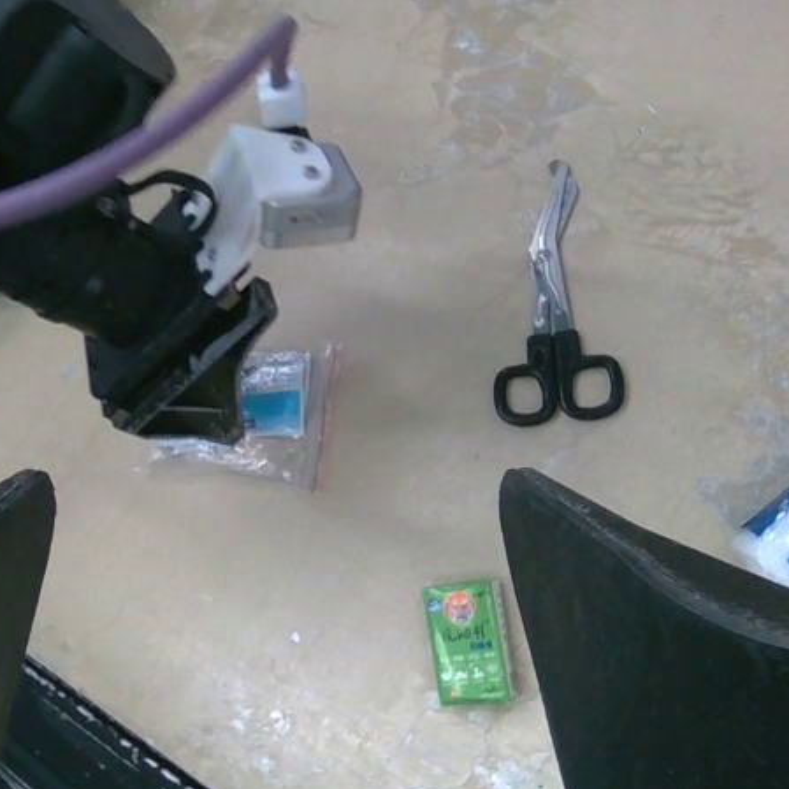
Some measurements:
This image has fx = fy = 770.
(1) What lateral offset separates the small green box at (463,607) from the gripper's fingertips?
Solution: 3.5 in right, more or less.
(2) Ignoring left-right and up-down, how far ahead of the fingers along the approach axis is the small green box at (463,607)?
Solution: 2.8 in along the approach axis.
